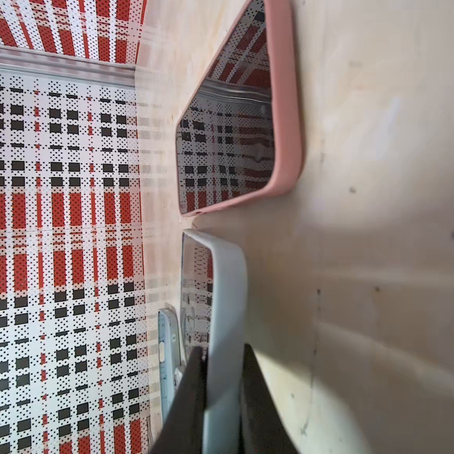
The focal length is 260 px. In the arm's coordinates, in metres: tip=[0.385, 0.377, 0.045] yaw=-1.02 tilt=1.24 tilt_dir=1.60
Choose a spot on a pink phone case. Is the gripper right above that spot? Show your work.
Pink phone case: at (284, 106)
Spot straight below the gripper: (287, 348)
Offset right in the picture ≈ 0.015 m
Offset up in the picture ≈ 0.085 m
Picture right, in the arm's axes = (cos(yaw), sin(yaw)) = (cos(-1.02), sin(-1.02)) = (0.523, -0.852)
Picture up, in the arm's axes = (-sin(yaw), cos(yaw)) = (0.852, 0.523)
Move = offset right × picture right + offset up × picture up = 0.015 × (0.523, -0.852) + 0.085 × (0.852, 0.523) = (0.080, 0.032) m
New position = tip + move = (0.385, 0.377) + (0.080, 0.032) = (0.465, 0.409) m
Length of the move = √(0.080² + 0.032²) = 0.086 m
Lined up (within 0.02 m)? 0.086 ≥ 0.02, so no
